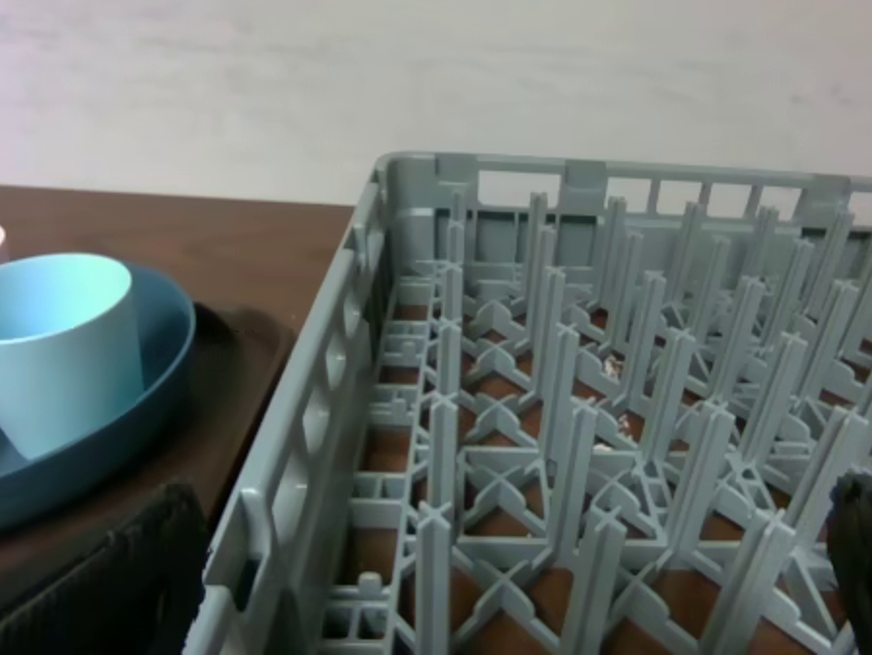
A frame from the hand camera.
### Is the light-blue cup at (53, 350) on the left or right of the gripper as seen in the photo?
left

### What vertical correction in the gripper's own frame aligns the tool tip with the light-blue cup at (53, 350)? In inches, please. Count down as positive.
2.2

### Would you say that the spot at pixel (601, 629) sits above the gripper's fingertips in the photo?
no

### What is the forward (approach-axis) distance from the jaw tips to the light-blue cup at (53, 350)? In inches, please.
6.2

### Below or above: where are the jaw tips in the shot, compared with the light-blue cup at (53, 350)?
below

